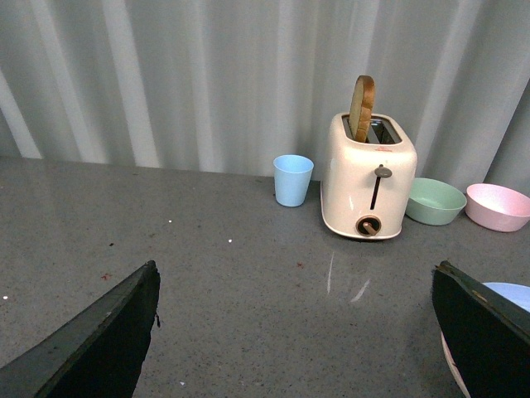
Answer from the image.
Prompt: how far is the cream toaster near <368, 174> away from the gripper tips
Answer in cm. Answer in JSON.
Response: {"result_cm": 41.9}

